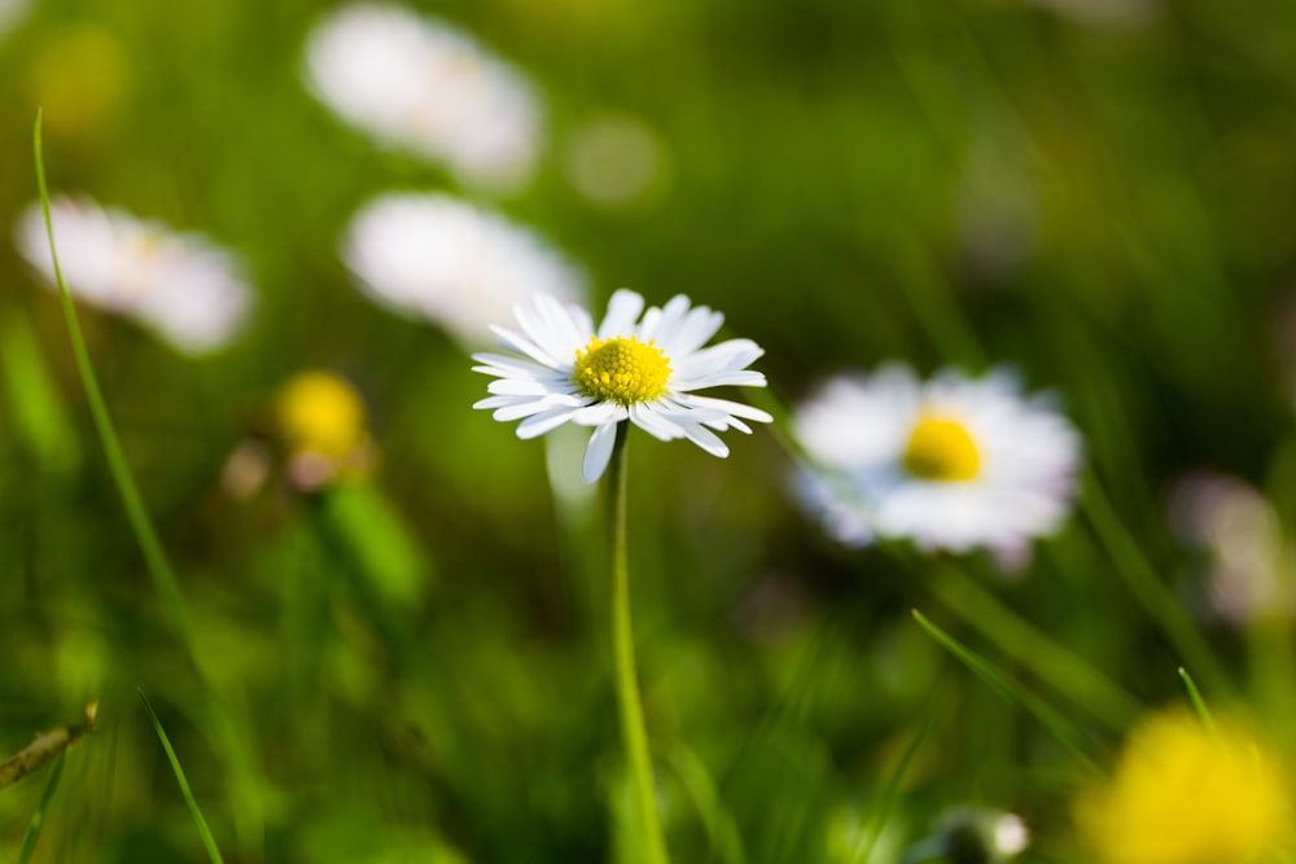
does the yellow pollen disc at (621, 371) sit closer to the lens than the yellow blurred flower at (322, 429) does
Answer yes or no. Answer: Yes
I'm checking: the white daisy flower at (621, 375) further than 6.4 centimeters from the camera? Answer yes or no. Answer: Yes
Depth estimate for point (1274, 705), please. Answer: Approximately 19.9 centimeters.
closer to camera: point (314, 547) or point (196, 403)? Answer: The closer one is point (314, 547).
